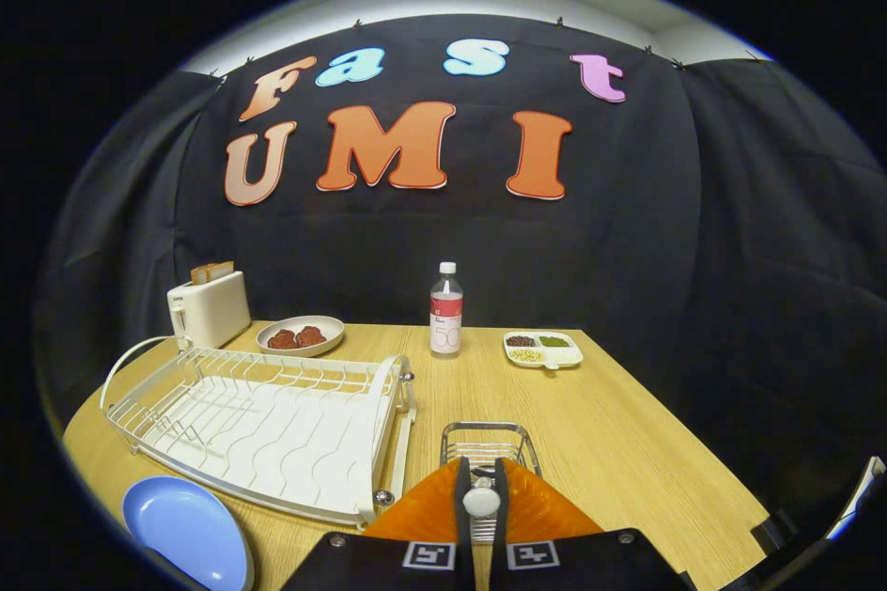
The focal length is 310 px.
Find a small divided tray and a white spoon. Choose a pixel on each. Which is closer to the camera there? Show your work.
Small divided tray: pixel (543, 349), depth: about 57.2 cm
White spoon: pixel (482, 501), depth: about 9.9 cm
Compare the depths: 9.9 < 57.2
Answer: white spoon
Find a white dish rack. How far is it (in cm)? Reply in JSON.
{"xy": [264, 427], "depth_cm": 28.8}
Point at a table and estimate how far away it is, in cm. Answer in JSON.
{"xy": [621, 436], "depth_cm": 34.9}
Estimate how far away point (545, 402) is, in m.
0.43
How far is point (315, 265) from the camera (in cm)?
69.3
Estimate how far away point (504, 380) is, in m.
0.49
